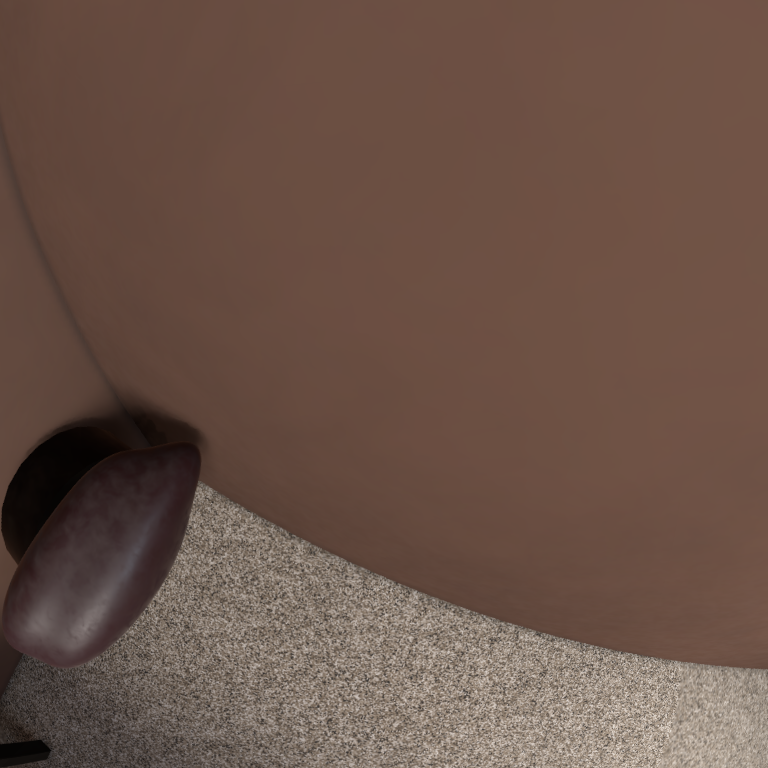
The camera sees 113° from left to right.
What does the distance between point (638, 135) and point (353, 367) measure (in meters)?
0.427

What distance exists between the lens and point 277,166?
34.1 centimetres

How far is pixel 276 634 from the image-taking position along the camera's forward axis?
115.9 cm

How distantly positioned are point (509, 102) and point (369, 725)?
5.239 feet

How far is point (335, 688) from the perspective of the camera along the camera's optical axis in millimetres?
1061

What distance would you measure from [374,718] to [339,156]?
1.540 metres

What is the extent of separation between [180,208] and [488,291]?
40.6 cm

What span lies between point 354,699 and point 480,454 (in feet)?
3.750

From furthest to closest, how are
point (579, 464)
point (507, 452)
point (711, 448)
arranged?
point (507, 452)
point (579, 464)
point (711, 448)

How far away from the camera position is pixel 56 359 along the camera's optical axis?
34.78 inches

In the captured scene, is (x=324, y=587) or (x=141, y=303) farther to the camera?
(x=324, y=587)

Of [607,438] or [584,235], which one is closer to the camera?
[584,235]

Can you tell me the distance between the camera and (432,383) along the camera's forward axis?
0.482m

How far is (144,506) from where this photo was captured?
28.32 inches

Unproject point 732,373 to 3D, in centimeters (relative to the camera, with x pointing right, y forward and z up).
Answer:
(35.5, 28.3, 1.1)

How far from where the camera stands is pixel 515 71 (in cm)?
20.5

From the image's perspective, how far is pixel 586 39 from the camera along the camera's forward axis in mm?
165

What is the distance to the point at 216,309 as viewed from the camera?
21.95 inches

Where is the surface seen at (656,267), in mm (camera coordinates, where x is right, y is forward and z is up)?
(231, 262, 99)

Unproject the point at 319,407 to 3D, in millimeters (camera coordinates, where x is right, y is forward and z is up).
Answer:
(-107, 634, -39)

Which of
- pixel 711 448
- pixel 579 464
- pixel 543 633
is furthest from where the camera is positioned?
pixel 543 633

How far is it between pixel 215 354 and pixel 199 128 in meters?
0.411

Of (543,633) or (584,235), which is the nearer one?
(584,235)
